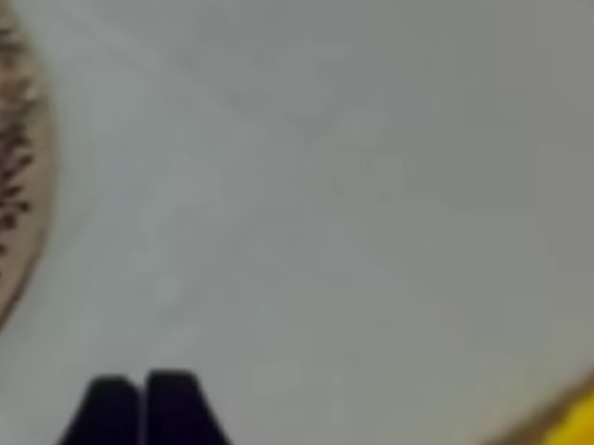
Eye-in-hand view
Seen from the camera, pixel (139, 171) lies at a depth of 46.8 centimeters.
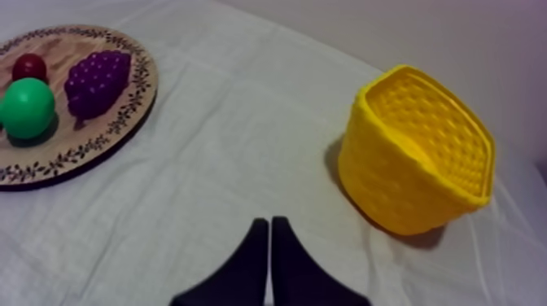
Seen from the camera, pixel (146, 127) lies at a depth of 31.8 centimeters.
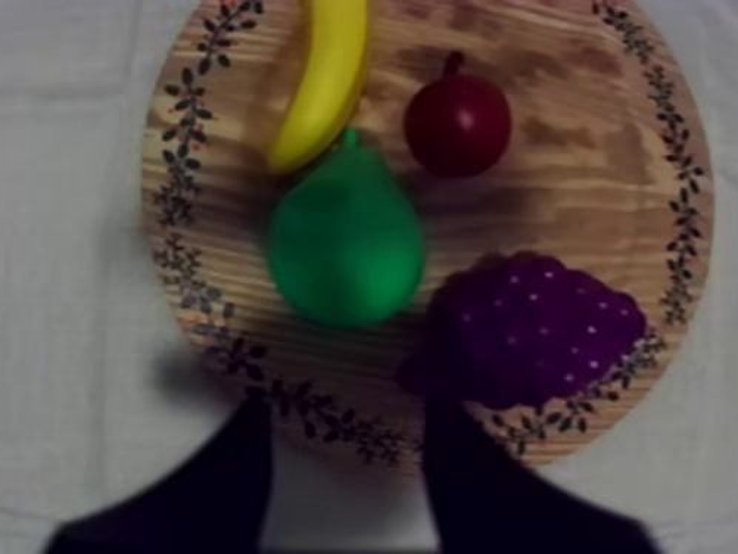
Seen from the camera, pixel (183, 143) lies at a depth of 25.0 centimeters.
